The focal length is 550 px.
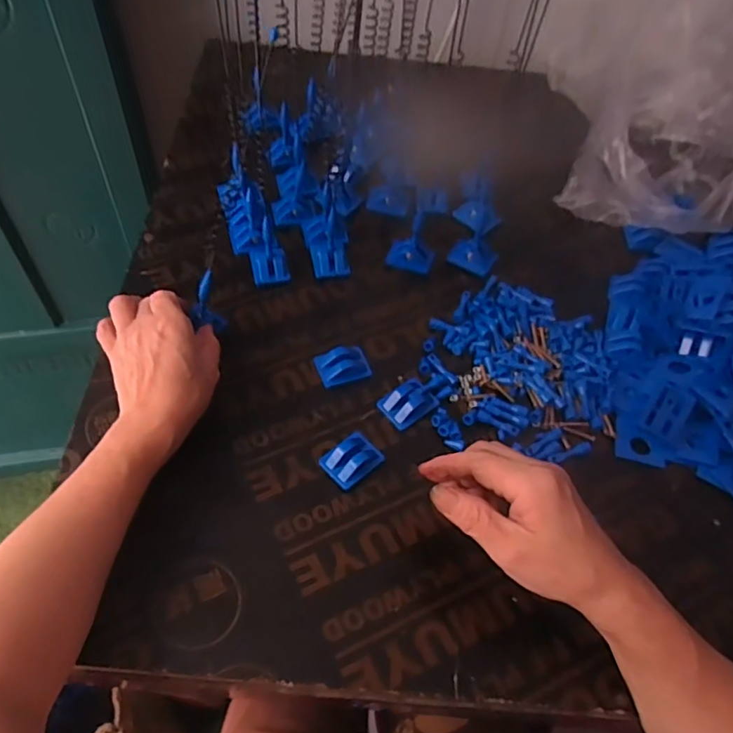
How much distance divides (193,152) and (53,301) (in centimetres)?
43.0

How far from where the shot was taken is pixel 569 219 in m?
0.654

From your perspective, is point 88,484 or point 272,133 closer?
point 88,484

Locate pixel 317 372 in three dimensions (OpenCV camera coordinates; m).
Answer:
(-0.045, 0.012, 0.494)

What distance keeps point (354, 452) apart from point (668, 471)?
0.260 m

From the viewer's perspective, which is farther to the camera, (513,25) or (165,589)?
(513,25)

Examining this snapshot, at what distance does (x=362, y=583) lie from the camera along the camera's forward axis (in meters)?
0.378

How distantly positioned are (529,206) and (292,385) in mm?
340

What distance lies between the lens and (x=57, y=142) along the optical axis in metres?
0.751

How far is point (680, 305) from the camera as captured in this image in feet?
1.867

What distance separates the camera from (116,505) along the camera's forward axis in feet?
1.133

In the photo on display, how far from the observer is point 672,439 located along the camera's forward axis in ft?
1.563

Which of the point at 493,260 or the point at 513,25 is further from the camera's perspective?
the point at 513,25

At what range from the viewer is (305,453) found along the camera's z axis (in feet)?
1.443

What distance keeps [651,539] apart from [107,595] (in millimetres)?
403

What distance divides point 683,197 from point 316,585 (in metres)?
0.610

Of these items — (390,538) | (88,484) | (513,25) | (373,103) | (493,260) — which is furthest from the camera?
(513,25)

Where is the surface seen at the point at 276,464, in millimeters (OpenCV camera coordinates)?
(-73, 83, 431)

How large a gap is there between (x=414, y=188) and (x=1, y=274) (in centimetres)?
64.4

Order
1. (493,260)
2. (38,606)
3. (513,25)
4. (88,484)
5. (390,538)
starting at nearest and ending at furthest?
(38,606) < (88,484) < (390,538) < (493,260) < (513,25)

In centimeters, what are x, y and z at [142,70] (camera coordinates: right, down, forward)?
(-31.6, -39.3, 84.1)

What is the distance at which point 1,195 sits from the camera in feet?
2.524

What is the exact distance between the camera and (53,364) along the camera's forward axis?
1.037 m
